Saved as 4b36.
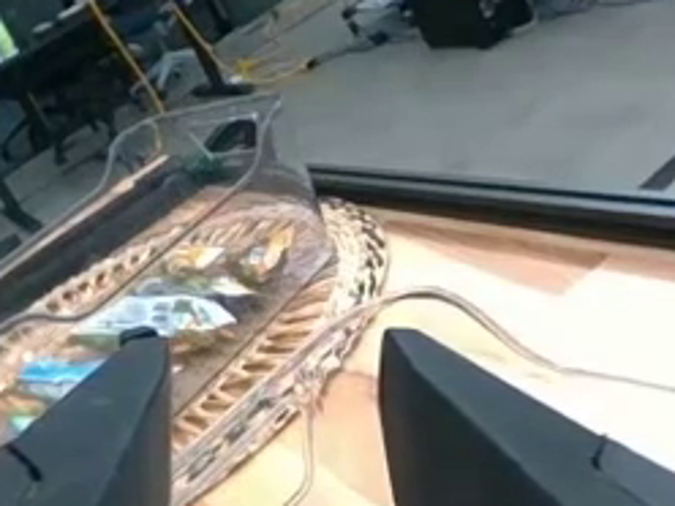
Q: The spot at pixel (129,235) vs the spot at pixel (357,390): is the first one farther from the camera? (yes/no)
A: yes
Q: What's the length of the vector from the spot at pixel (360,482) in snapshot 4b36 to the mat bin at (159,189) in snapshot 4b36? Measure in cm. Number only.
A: 49.9
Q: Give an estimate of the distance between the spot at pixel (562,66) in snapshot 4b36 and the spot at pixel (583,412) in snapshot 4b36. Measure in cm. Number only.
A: 307.9
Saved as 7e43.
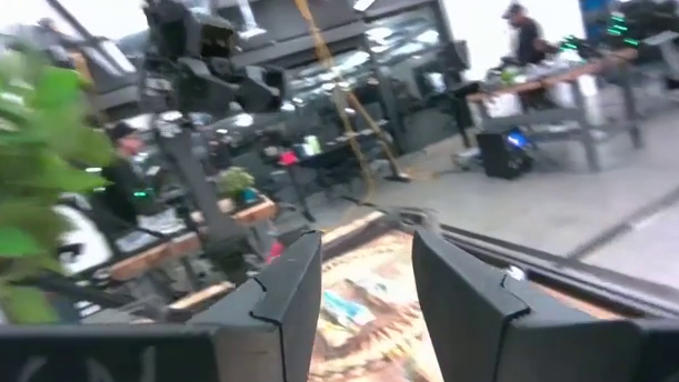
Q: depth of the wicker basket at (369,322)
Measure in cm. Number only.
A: 50.0
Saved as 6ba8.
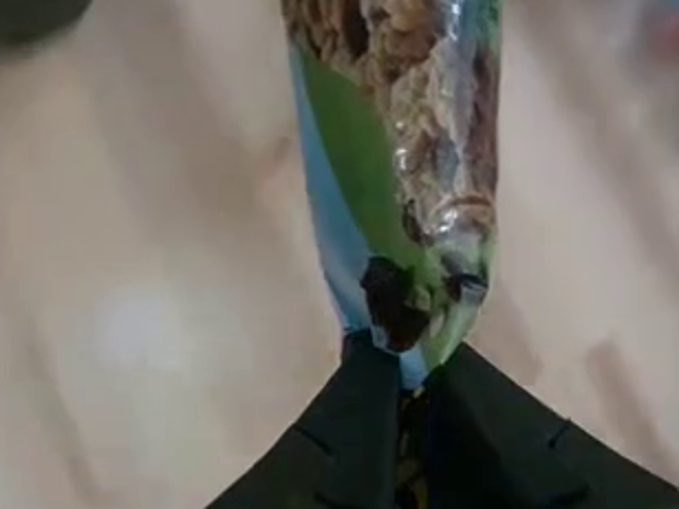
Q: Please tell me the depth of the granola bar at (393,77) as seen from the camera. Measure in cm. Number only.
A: 9.4
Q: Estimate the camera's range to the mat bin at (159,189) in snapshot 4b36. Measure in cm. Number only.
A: 82.1
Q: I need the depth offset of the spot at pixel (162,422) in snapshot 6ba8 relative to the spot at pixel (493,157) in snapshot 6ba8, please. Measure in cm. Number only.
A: 14.5
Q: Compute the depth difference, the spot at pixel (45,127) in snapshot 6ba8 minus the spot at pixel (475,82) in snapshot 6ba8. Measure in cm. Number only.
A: 15.6
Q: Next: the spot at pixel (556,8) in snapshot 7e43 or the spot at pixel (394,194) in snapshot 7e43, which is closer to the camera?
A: spot at pixel (556,8) in snapshot 7e43
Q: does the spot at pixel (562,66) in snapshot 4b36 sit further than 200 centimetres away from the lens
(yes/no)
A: yes
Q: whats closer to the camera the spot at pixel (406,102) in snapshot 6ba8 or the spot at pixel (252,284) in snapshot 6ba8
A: spot at pixel (406,102) in snapshot 6ba8
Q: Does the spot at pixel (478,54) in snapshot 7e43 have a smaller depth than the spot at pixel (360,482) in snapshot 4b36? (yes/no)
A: no
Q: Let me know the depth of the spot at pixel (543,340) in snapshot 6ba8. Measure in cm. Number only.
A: 25.1
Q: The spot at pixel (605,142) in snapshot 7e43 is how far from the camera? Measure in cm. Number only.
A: 341.4
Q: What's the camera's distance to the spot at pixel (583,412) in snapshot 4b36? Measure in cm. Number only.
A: 36.6
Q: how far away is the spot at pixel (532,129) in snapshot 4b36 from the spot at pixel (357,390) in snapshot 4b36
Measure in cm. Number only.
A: 257.2
